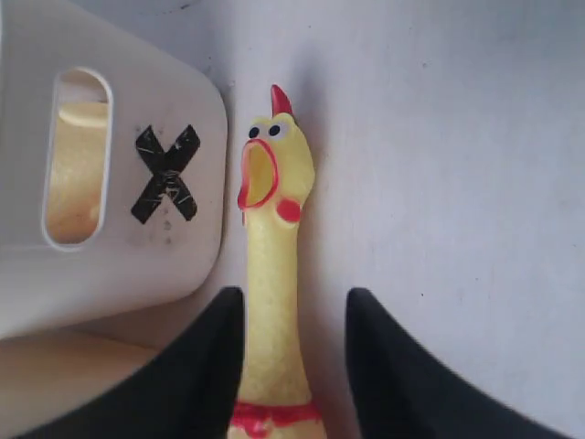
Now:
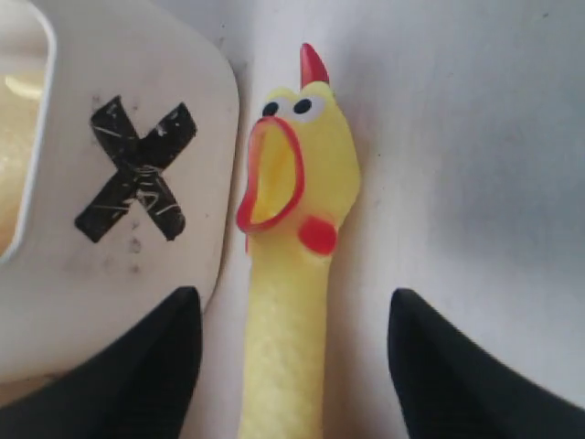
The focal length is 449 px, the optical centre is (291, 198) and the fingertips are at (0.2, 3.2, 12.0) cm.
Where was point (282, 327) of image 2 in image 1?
[270, 267]
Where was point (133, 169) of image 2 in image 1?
[163, 174]
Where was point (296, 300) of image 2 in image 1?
[277, 251]
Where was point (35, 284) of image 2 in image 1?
[111, 252]
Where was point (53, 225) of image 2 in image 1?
[119, 214]
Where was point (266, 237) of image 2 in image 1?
[255, 213]
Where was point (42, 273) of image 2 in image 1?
[115, 245]
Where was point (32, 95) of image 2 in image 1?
[80, 123]
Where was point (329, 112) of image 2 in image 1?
[292, 132]
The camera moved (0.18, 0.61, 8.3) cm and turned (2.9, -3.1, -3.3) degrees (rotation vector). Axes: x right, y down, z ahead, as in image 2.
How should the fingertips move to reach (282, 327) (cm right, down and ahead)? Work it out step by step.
Match in image 1: (270, 267)
Lens distortion: small
Without the rotation = (270, 267) rotated by (-2.9, 3.1, 3.3) degrees = (290, 290)
Parallax in y = 290 - 327 = -37 px
Pixels from centre = 290 - 198 = 92 px
Depth = (focal length * move down - pixels from centre * move ahead) / parallax = (449 * 0.61 - 92 * 8.3) / (-37) = (273.89 - 763.6) / (-37) = -489.71 / (-37) = 13.2 cm
Right of the camera = (x - centre x) * depth / focal length = (282 - 291) * 13.2 / 449 = -0.3 cm
Down from the camera = (y - centre y) * depth / focal length = (327 - 198) * 13.2 / 449 = 3.8 cm
Offset = (right, down, depth) - fingertips = (-0.3, 3.8, 13.2) - (0.2, 3.2, 12.0) = (-0.5, 0.6, 1.2) cm
If I closed now, would that point be between the fingertips? maybe
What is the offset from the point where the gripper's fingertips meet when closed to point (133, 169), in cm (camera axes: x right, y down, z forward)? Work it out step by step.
Match in image 1: (163, 174)
Lens distortion: small
Without the rotation = (163, 174) rotated by (-2.9, 3.1, 3.3) degrees = (190, 190)
Parallax in x = 190 - 133 = 57 px
Pixels from centre = 190 - 291 = -101 px
Depth = (focal length * move right - pixels from centre * move ahead) / parallax = (449 * 0.18 - (-101) * 8.3) / 57 = (80.82 - (-838.3)) / 57 = 919.12 / 57 = 16.1 cm
Right of the camera = (x - centre x) * depth / focal length = (133 - 291) * 16.1 / 449 = -5.7 cm
Down from the camera = (y - centre y) * depth / focal length = (169 - 198) * 16.1 / 449 = -1.0 cm
Offset = (right, down, depth) - fingertips = (-5.7, -1.0, 16.1) - (0.2, 3.2, 12.0) = (-5.9, -4.2, 4.1) cm
If I closed now, would that point be between the fingertips? no
